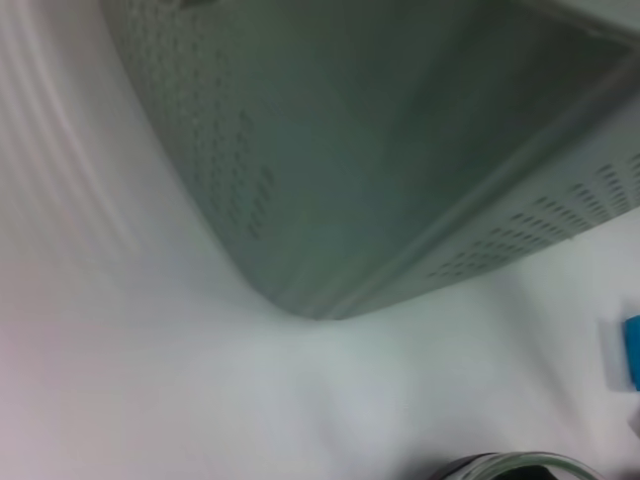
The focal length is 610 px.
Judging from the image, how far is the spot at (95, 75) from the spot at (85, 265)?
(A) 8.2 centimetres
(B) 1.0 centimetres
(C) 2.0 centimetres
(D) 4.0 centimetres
A

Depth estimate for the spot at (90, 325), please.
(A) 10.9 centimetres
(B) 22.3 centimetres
B

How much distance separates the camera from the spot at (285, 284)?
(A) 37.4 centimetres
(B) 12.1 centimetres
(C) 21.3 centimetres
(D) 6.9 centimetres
C

